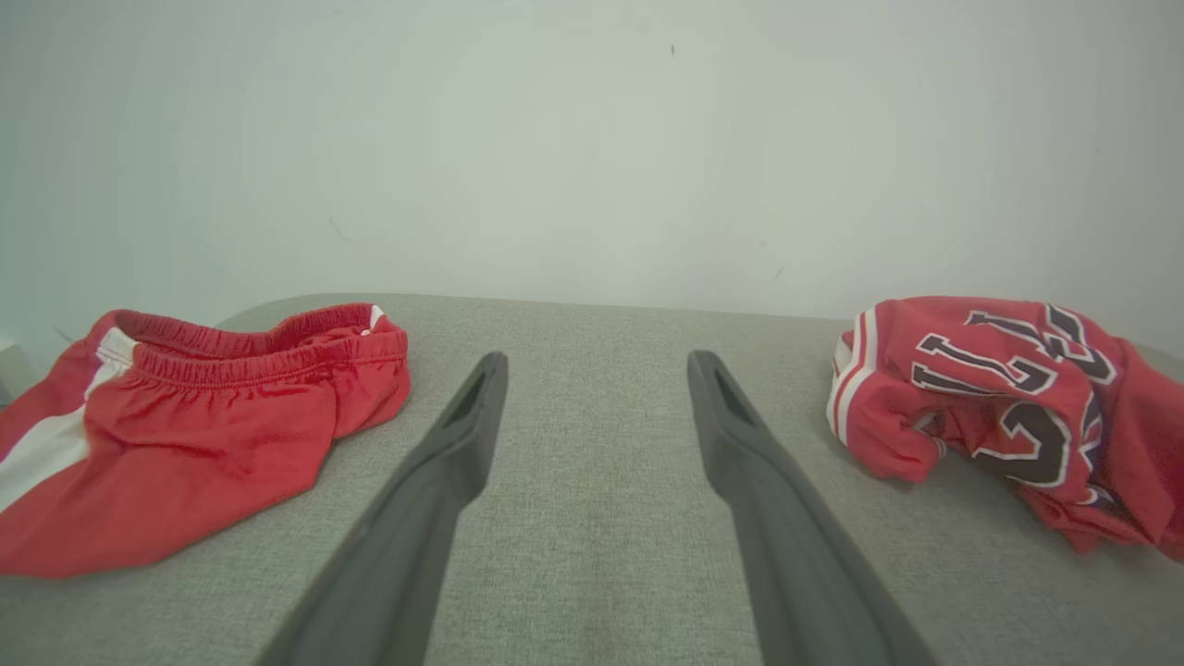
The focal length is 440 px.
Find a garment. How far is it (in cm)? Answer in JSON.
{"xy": [992, 377], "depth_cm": 21.1}
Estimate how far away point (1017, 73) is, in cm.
49.3
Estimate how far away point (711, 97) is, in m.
0.51
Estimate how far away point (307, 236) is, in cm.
57.6
